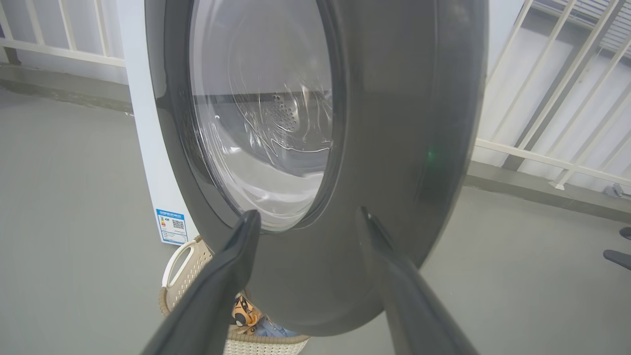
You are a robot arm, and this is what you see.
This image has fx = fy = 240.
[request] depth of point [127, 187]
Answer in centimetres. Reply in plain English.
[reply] Somewhere near 78.4 centimetres.
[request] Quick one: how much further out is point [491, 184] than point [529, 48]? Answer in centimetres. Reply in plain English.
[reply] Point [491, 184] is farther by 27.8 centimetres.
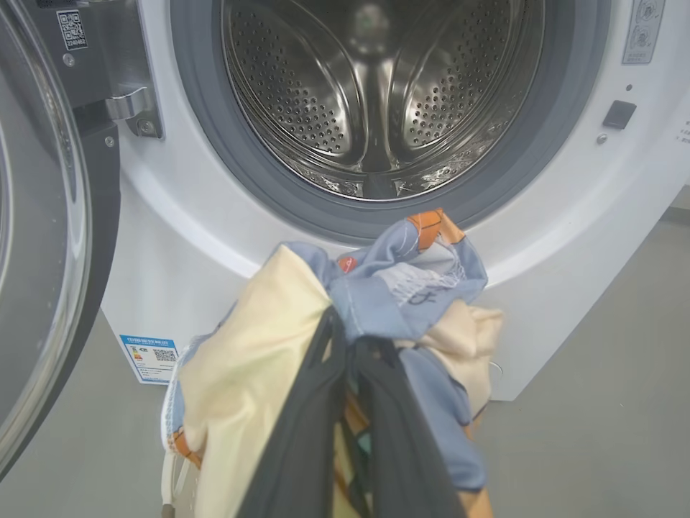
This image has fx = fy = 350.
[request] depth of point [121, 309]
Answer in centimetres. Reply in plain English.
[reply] Somewhere near 41.4 centimetres.
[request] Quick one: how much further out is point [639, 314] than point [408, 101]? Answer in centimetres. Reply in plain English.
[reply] Point [639, 314] is farther by 21.1 centimetres.
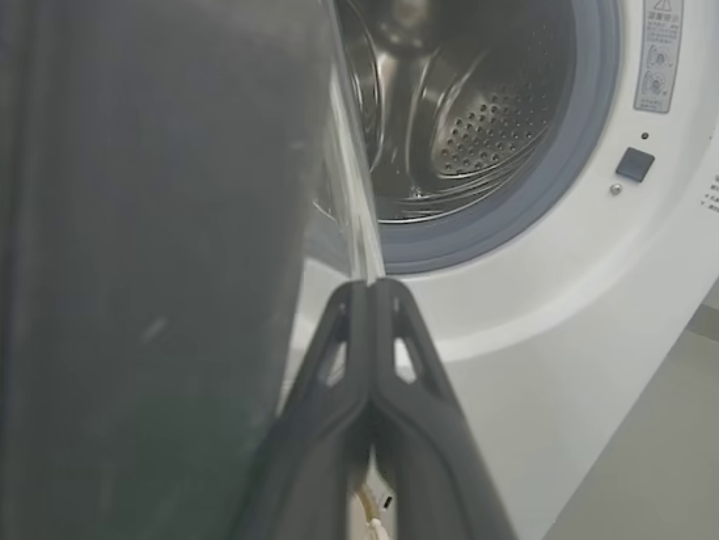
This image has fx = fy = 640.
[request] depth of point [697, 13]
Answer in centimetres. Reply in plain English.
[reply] Somewhere near 39.9 centimetres.
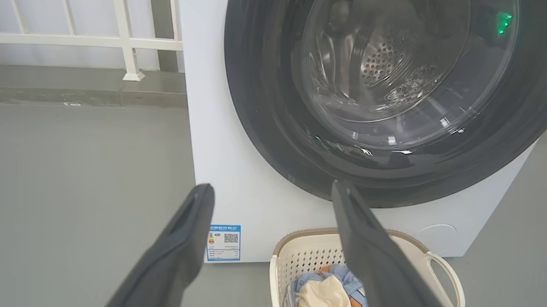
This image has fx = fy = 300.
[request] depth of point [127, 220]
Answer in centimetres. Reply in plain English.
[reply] Somewhere near 71.4 centimetres.
